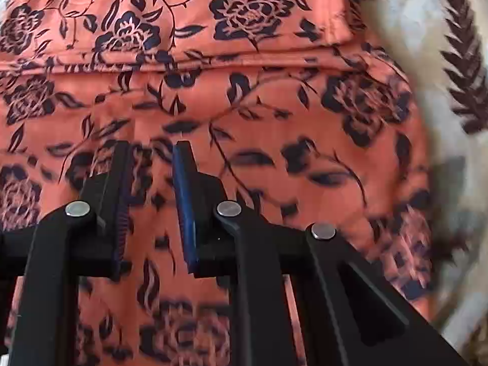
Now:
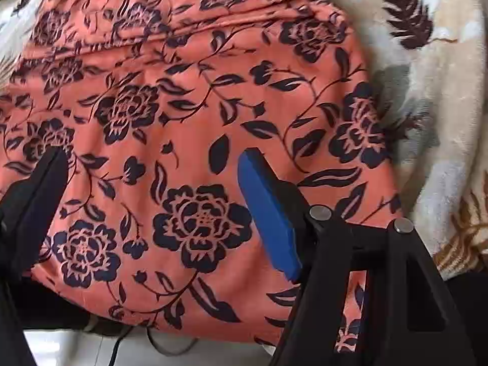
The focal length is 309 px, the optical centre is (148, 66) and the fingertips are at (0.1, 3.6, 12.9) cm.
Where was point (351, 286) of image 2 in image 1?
out of view
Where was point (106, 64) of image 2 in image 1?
[84, 95]
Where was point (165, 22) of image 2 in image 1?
[166, 47]
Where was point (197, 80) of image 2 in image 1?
[207, 151]
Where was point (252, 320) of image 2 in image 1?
out of view
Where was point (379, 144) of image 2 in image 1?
[426, 277]
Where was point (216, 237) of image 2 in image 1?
[216, 360]
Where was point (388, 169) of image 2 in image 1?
[426, 304]
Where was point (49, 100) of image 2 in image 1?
[11, 137]
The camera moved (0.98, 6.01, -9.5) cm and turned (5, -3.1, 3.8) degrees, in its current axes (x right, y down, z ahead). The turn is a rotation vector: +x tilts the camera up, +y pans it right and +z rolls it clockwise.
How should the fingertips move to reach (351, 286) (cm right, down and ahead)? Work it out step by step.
In image 1: out of view, so can't triangulate
Depth: about 12.1 cm
Right of the camera: about 12.3 cm
Down from the camera: about 13.4 cm
Offset = (right, down, depth) - fingertips = (12.3, 13.4, 12.1) - (0.1, 3.6, 12.9) = (12.2, 9.8, -0.8) cm
If I closed now, would that point be between the fingertips? no
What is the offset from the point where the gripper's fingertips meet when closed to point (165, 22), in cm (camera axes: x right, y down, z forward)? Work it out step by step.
In image 1: (166, 47)
Lens distortion: small
With the camera's turn undone = (166, 47) rotated by (-5, 3.1, -3.8) degrees = (182, 72)
Disparity in y = 72 - 22 = 50 px
Pixels from centre = 72 - 66 = 6 px
Depth = (focal length * move down - pixels from centre * move ahead) / disparity = (309 * 6.01 - 6 * (-9.5)) / 50 = (1857.09 - (-57)) / 50 = 1914.09 / 50 = 38.3 cm
Right of the camera = (x - centre x) * depth / focal length = (165 - 148) * 38.3 / 309 = 2.1 cm
Down from the camera = (y - centre y) * depth / focal length = (22 - 66) * 38.3 / 309 = -5.5 cm
Offset = (right, down, depth) - fingertips = (2.1, -5.5, 38.3) - (0.1, 3.6, 12.9) = (2.0, -9.1, 25.4) cm
If I closed now, would that point be between the fingertips? no
